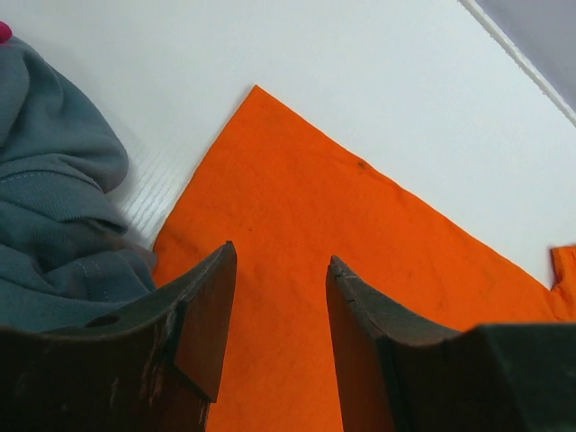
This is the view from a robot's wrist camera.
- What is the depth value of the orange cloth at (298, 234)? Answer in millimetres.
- roughly 271 mm
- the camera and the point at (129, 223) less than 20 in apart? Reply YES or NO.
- YES
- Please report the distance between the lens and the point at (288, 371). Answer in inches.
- roughly 10.1 in
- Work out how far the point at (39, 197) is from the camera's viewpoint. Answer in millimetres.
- roughly 135 mm
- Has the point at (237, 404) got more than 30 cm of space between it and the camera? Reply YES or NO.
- NO
